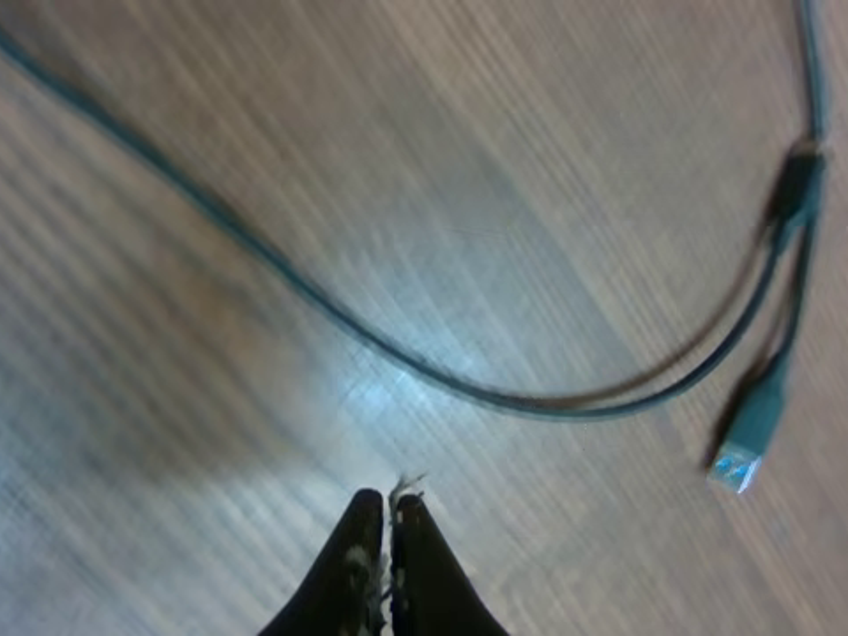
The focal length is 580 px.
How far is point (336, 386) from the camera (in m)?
0.17
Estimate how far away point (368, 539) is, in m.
0.08
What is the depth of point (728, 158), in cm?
20.0
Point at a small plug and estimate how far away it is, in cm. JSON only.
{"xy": [753, 416], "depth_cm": 20.9}
